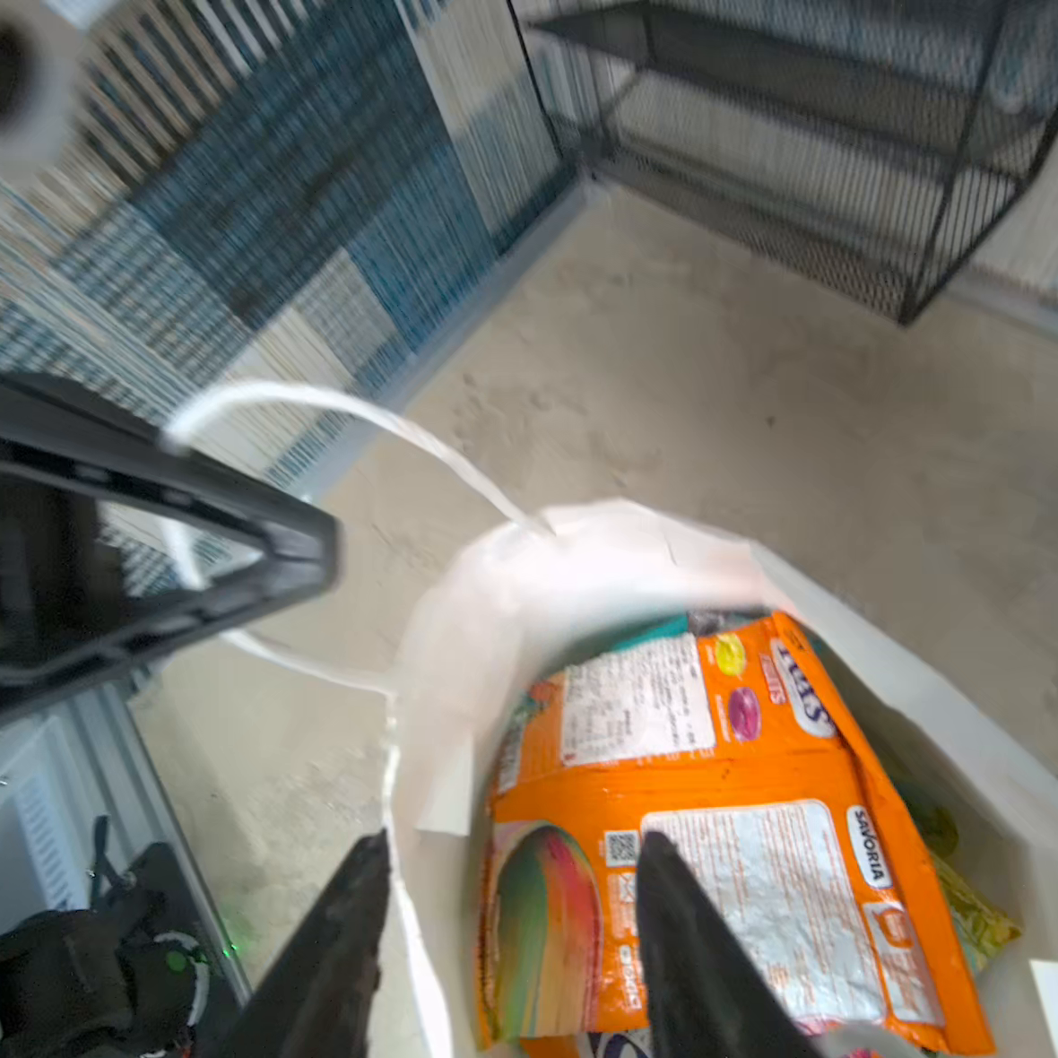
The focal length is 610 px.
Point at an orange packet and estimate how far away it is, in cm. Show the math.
Location: (696, 737)
Opposite edges: (492, 827), (917, 834)
Span in the image = √((917 − 492)² + (834 − 827)²) = 425 px
Actual span ≈ 14.4 cm
Distance from the camera = focal length × actual span / span in the image = 610 × 14.4 / 425 = 20.7 cm
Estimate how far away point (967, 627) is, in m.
0.374
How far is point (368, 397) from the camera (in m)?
0.674
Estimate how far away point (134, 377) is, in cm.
50.5
